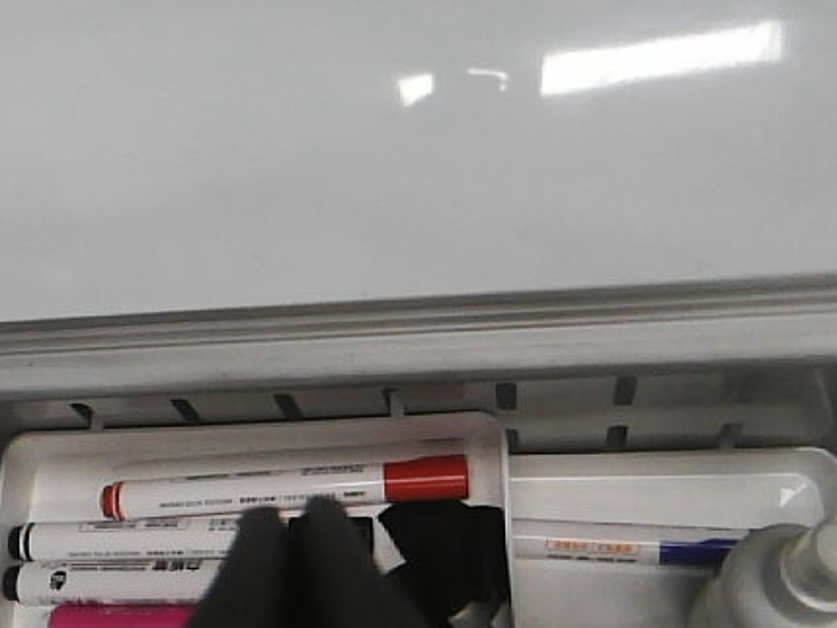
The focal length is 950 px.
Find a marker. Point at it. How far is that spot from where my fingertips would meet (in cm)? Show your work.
Where the fingertips would meet: at (307, 574), depth ~ 11.7 cm
Marker: at (436, 476), depth ~ 35.2 cm
Ahead = object depth - fingertip depth = 35.2 - 11.7 = 23.5 cm
Right of the fingertips ~ 4.9 cm
Down from the fingertips ~ 2.8 cm
Distance = sqrt(ahead**2 + right**2 + down**2) = sqrt(23.5**2 + 4.9**2 + 2.8**2) = 24.2 cm
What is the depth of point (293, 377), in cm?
21.7
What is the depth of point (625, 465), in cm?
37.3
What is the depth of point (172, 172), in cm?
21.1
